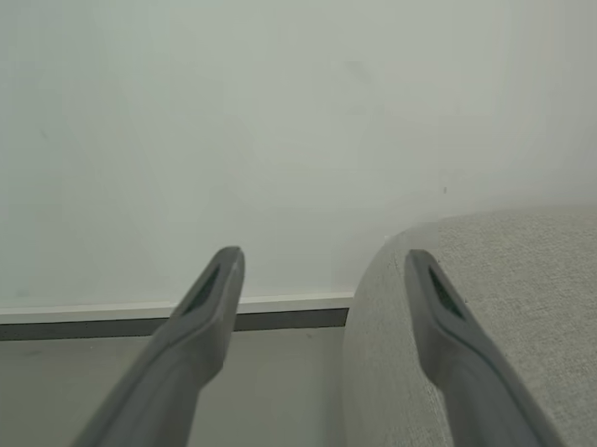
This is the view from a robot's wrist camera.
- Where along the depth axis is the wall seen at (213, 67), counting from the camera? [cm] Leave out the unit.
= 52.3
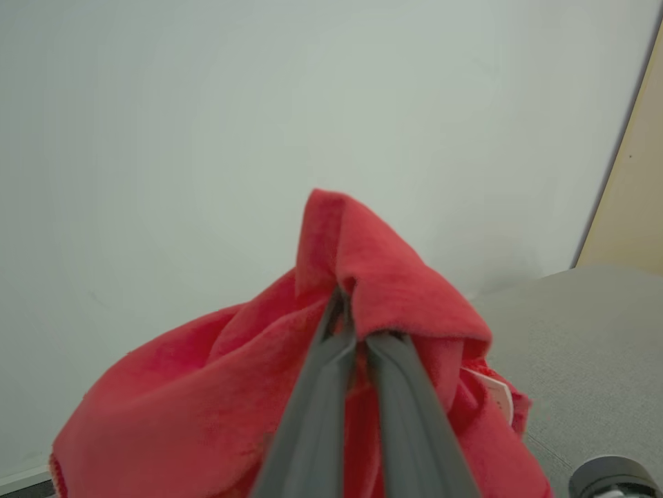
- Where along the depth axis is the surface at (502, 355), counting from the camera? [cm] Leave out the unit.
= 52.2
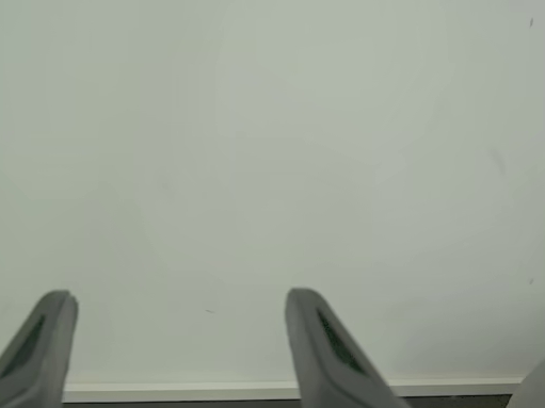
- Where along the depth axis is the surface at (110, 146), counting from the camera? [cm] Leave out the unit.
= 58.7
